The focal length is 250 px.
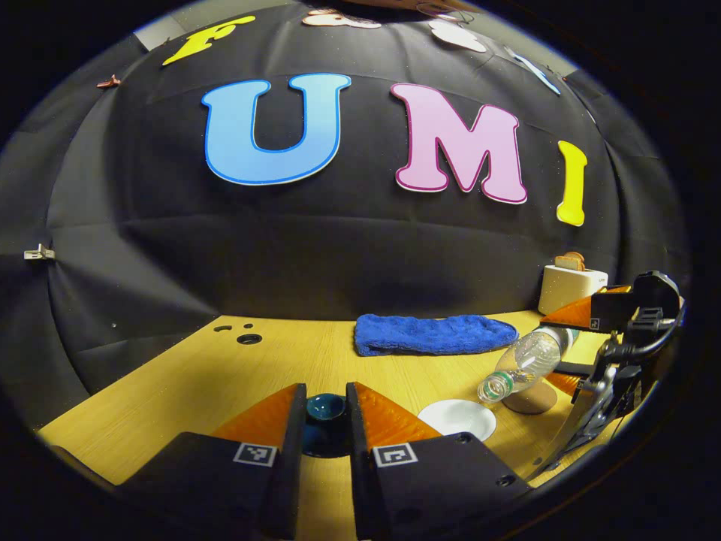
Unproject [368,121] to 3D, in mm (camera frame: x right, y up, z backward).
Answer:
(30, 329, -381)

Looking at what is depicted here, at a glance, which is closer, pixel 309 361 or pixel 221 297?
pixel 309 361

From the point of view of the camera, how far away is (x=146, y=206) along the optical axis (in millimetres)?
364

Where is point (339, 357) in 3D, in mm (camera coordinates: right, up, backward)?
(-31, -170, -386)

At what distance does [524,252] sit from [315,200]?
20.08 inches

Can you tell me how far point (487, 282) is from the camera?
1.691 ft

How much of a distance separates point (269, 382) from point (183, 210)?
428mm

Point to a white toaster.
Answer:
[571,287]

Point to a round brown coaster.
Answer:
[531, 400]

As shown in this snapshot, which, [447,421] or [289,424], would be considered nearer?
[289,424]

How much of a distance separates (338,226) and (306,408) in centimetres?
38.5

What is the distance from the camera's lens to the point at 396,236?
0.464 m

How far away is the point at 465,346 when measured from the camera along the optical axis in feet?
1.262

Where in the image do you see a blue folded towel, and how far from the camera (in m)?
[434,334], 0.449 m

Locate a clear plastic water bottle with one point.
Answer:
(520, 364)

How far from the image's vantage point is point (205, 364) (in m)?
0.301

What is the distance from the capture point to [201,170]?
363mm

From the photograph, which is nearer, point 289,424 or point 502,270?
point 289,424

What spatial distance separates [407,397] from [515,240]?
460 millimetres

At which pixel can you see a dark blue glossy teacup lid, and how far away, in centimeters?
[324,409], 11.3 centimeters

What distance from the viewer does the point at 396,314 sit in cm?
54.2

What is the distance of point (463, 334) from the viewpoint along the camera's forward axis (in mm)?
438

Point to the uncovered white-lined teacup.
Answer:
[457,417]
